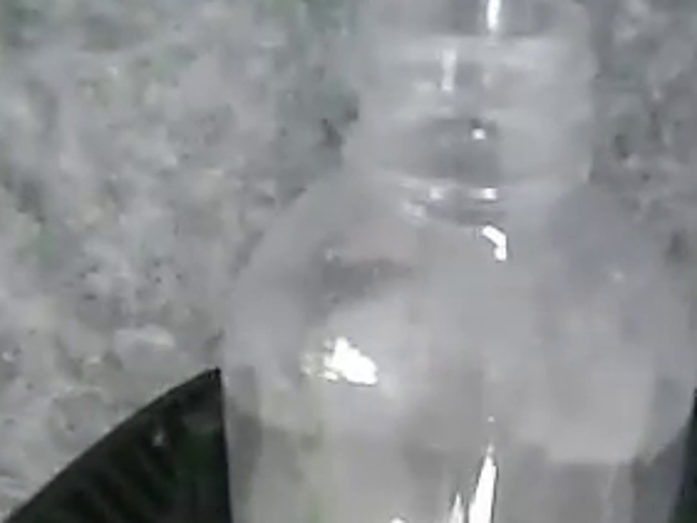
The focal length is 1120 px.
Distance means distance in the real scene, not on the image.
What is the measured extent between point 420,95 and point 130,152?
0.113 ft

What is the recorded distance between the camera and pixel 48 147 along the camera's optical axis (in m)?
0.13

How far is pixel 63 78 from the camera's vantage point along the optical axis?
12.5 cm

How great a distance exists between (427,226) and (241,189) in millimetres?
23

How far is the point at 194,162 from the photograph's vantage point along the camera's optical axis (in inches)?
5.04

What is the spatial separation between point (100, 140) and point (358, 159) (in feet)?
0.10

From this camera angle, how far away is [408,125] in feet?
0.38

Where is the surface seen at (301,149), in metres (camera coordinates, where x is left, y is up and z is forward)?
(0.005, 0.013, 0.125)

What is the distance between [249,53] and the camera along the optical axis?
123 millimetres

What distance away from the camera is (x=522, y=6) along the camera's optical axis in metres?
0.12

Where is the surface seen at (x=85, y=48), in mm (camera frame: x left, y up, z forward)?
(29, 23, 124)

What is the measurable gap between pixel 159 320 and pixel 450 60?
47mm

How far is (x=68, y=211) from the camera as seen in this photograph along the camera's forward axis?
0.13 m

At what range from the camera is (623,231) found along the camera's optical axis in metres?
0.13

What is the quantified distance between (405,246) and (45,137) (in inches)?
1.69

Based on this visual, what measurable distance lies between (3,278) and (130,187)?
19 mm

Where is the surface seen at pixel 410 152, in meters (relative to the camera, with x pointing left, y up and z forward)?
(-0.007, 0.012, 0.117)

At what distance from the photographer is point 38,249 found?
0.435ft
